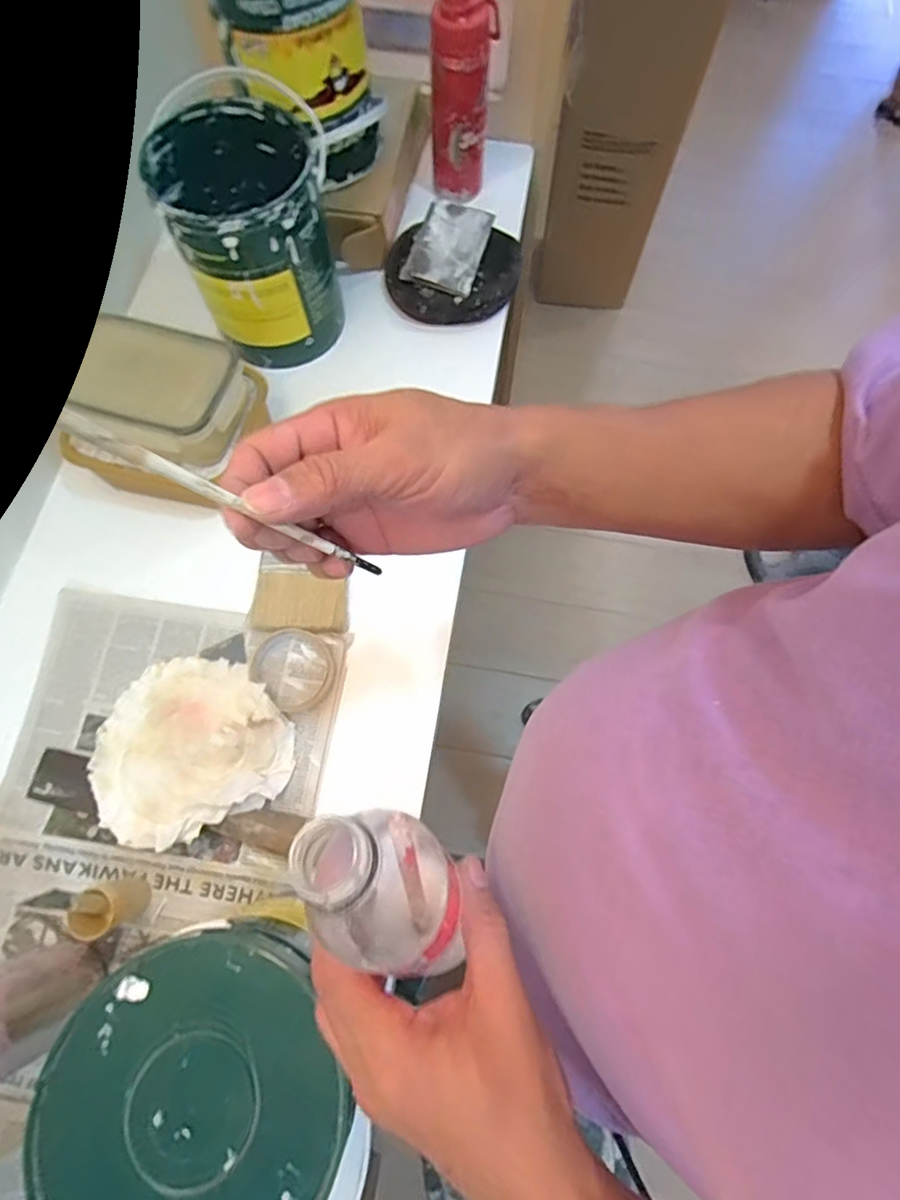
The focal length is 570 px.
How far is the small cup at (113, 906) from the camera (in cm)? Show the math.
Edges: (64, 929), (149, 886)
Real size: about 8.4 cm
Size in the image = sqrt((149 - 64)^2 + (929 - 886)^2) = 95 px
Distance = focal length * real size / size in the image = 570 * 8.4 / 95 = 50.4 cm
